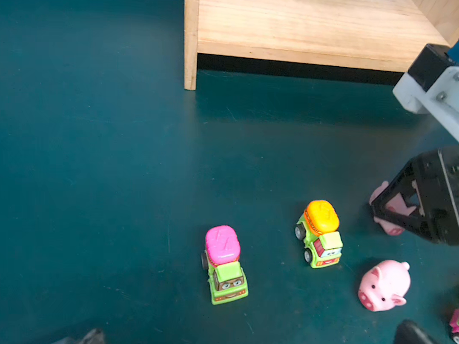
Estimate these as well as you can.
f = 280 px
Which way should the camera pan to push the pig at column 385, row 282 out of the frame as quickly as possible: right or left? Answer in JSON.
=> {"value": "left"}
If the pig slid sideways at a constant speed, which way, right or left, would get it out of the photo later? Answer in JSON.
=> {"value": "left"}
